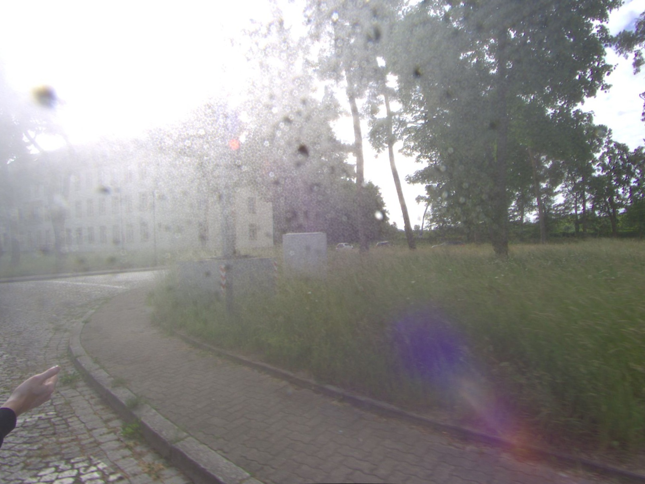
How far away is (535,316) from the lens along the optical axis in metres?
3.82

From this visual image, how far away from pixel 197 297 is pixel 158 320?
873mm

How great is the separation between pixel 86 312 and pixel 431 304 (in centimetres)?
839

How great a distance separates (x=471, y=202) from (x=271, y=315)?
51.9ft

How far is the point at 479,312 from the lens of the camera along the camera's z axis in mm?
3975

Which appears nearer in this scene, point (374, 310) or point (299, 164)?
point (374, 310)

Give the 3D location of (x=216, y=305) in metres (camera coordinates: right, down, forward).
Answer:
(-1.70, 0.98, 6.49)

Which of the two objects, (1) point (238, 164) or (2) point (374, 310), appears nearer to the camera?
(2) point (374, 310)

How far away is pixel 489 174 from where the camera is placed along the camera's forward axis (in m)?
16.3

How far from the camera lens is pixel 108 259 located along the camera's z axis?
2716cm

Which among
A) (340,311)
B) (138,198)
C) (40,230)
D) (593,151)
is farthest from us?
(40,230)

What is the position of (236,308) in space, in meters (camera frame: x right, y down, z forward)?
(-1.32, 0.99, 6.20)

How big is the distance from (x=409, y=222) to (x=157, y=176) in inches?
1209

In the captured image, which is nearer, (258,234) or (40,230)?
(258,234)

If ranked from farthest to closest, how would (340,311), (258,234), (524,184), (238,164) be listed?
(258,234) → (524,184) → (238,164) → (340,311)

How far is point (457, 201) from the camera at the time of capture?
17.4 meters

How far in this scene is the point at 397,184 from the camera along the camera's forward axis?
3267cm

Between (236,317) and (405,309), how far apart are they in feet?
9.06

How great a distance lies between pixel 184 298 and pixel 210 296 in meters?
0.73

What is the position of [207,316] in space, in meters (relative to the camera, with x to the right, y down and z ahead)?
(-1.77, 1.12, 6.26)

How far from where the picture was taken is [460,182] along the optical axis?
1692 cm

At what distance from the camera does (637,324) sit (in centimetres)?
323

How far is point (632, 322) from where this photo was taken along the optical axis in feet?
10.4
